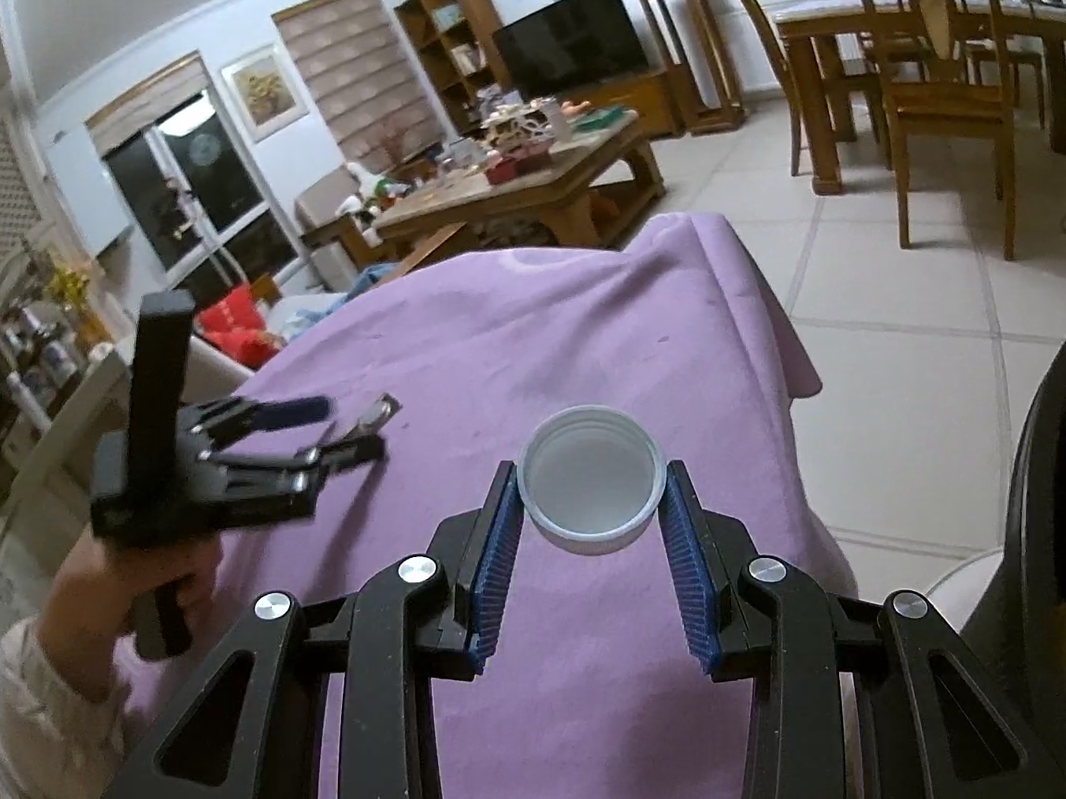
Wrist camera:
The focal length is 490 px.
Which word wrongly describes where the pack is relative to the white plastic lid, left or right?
right
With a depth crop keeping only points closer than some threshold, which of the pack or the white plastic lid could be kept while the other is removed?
the white plastic lid
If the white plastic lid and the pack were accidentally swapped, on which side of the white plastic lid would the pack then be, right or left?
right
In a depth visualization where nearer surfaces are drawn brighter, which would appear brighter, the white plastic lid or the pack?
the white plastic lid
